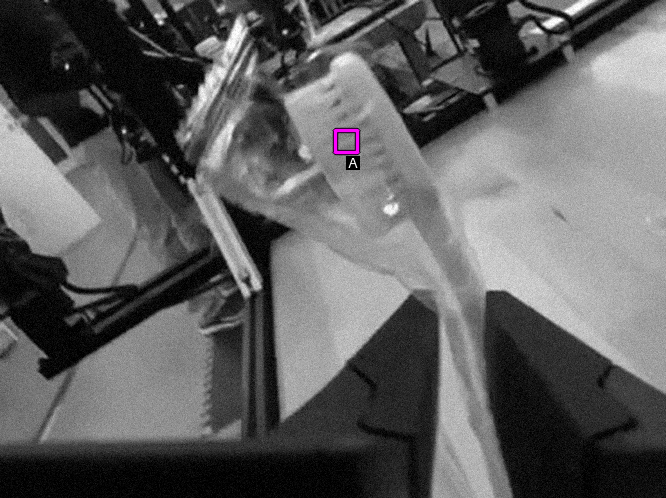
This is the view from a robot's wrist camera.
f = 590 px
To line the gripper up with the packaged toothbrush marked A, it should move 2cm left and 3cm up.
